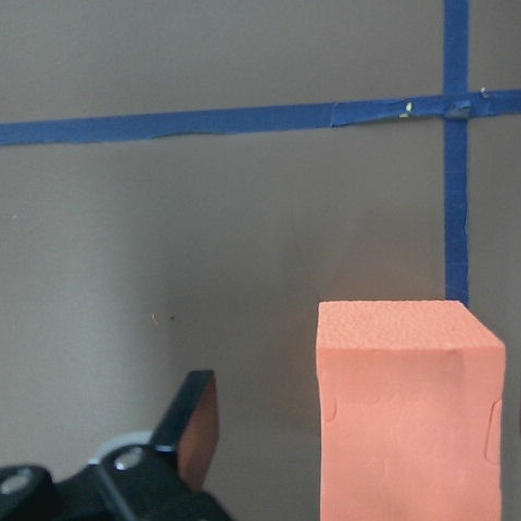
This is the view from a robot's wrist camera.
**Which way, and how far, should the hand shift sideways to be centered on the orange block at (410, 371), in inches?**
Right by 0.5in

